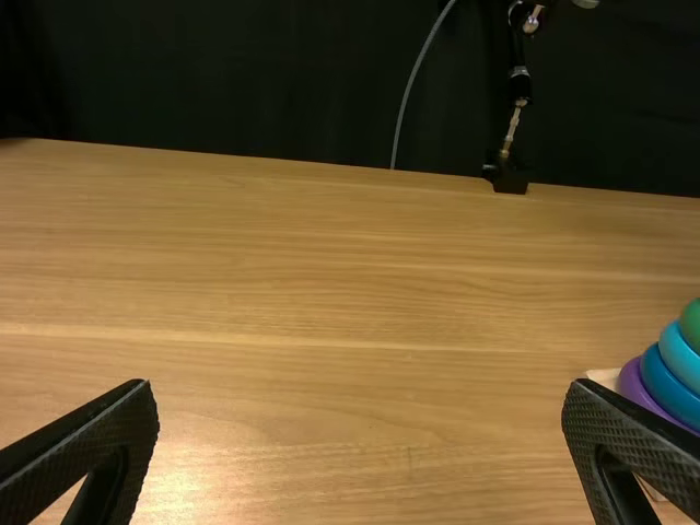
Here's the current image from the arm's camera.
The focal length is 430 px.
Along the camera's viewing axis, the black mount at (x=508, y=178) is 58.4 centimeters out.
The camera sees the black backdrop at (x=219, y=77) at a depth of 60.4 centimeters.
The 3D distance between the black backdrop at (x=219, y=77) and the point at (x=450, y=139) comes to 35.5 centimeters.
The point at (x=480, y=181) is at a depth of 62.1 centimeters.
